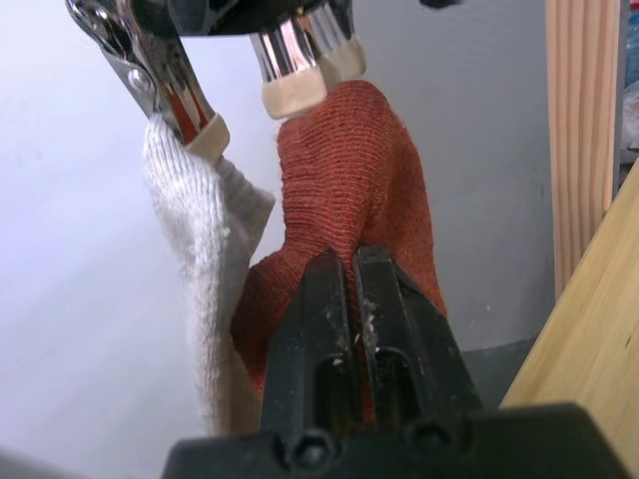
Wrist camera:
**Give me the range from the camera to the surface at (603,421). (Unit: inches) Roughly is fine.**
9

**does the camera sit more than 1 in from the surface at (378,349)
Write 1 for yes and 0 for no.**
1

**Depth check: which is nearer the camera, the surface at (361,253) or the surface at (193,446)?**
surface at (193,446)

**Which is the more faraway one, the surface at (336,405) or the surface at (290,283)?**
surface at (290,283)

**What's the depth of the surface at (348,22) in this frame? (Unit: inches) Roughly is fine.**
5

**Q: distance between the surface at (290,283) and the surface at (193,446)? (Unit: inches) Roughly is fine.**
2

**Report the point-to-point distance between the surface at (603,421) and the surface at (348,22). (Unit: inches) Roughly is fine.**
10

